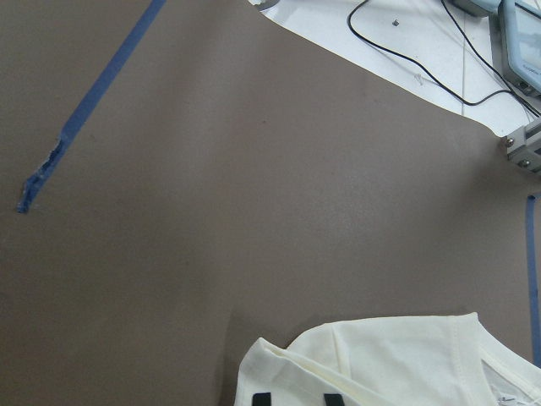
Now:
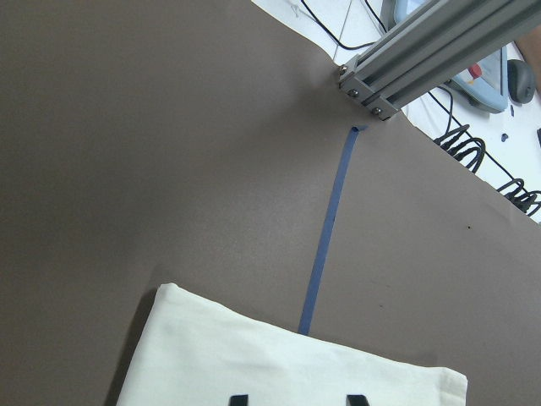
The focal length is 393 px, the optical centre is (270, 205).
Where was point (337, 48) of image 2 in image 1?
[463, 106]
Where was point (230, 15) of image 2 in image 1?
[402, 113]
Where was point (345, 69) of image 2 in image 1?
[511, 142]
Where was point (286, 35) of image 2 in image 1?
[449, 120]
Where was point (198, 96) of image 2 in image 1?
[397, 195]
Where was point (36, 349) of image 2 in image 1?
out of view
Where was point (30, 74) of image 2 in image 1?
[278, 206]
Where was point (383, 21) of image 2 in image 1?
[497, 69]
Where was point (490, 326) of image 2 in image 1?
out of view
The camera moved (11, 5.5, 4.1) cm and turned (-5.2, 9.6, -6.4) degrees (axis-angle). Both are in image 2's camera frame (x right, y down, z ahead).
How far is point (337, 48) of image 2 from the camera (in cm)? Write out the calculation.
Match in image 1: (463, 106)
Lens distortion: small
Corrected for the turn = (463, 106) rotated by (5.2, -9.6, 6.4) degrees = (401, 93)
Disparity in x = 401 − 337 = 64 px
Pixels from centre = 401 − 270 = 131 px
Depth = (focal length × move right − pixels from centre × move ahead) / disparity = (393 × 11 − 131 × 4.1) / 64 = (4323 − 537.1) / 64 = 3785.9 / 64 = 59.2 cm
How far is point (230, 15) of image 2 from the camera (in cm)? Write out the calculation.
Match in image 1: (402, 113)
Lens distortion: small
Corrected for the turn = (402, 113) rotated by (5.2, -9.6, 6.4) degrees = (345, 91)
Disparity in x = 345 − 230 = 115 px
Pixels from centre = 345 − 270 = 75 px
Depth = (focal length × move right − pixels from centre × move ahead) / disparity = (393 × 11 − 75 × 4.1) / 115 = (4323 − 307.5) / 115 = 4015.5 / 115 = 34.9 cm
